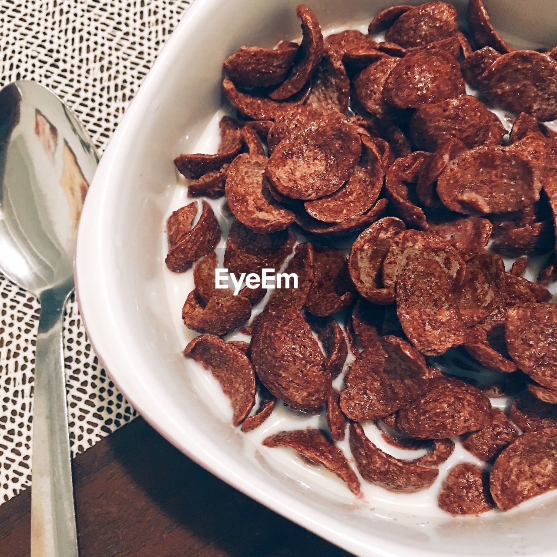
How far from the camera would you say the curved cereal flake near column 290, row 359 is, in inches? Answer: About 6.5 in
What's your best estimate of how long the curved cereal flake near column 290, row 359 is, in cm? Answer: About 2.8 cm
